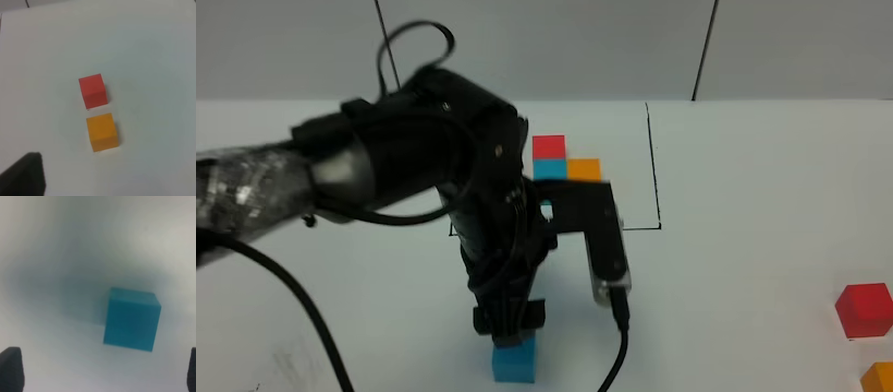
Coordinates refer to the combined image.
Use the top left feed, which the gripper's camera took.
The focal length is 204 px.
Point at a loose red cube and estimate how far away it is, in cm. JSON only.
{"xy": [92, 90], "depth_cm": 40.5}
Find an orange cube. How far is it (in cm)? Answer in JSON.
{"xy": [102, 132], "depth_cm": 34.4}
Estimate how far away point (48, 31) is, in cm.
61.3
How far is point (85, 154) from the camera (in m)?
0.369
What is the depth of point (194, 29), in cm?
57.9
